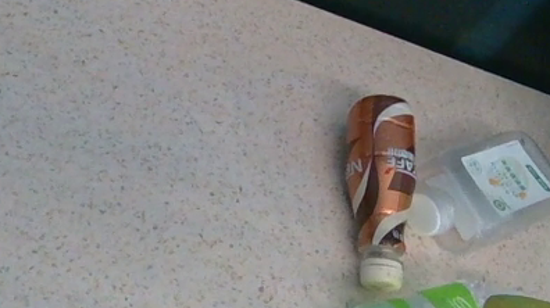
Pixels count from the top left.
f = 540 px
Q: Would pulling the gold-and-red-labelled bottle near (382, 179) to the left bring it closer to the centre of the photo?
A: yes
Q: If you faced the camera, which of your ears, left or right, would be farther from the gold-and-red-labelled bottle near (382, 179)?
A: right
